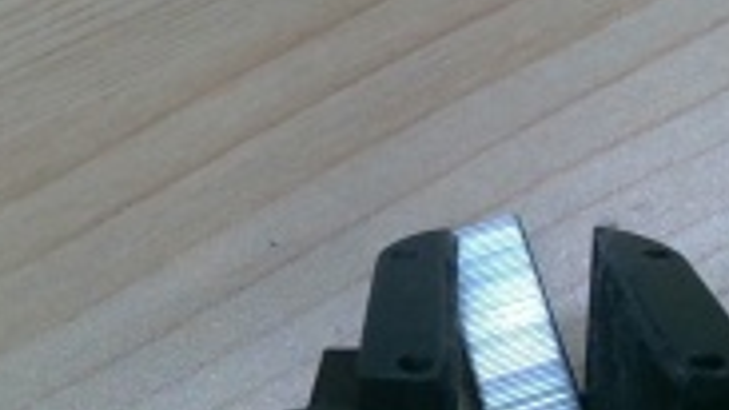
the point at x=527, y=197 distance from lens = 122 mm
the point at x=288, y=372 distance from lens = 116 mm
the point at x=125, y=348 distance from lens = 120 mm
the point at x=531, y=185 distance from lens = 123 mm
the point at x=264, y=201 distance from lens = 126 mm
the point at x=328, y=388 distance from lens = 80 mm
